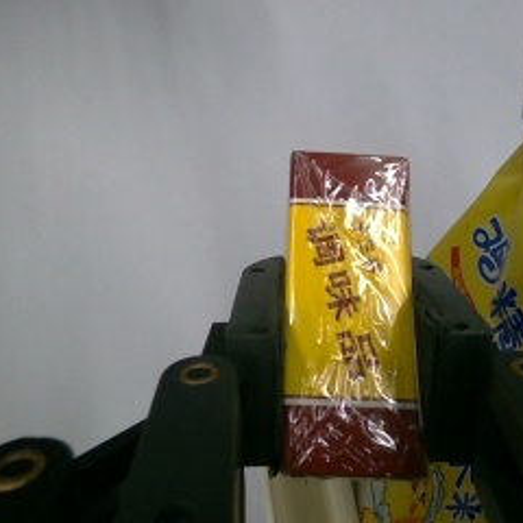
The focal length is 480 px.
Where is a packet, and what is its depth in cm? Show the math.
Pixel: (351, 358)
Opposite edges: (353, 476), (360, 156)
Span in the image = sqrt((360 - 353)^2 + (476 - 156)^2) = 320 px
Actual span ≈ 6.4 cm
Depth = focal length * actual span / span in the image = 480 * 6.4 / 320 = 9.6 cm
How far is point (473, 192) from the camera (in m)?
0.33
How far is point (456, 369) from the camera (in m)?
0.08
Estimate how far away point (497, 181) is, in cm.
15.9
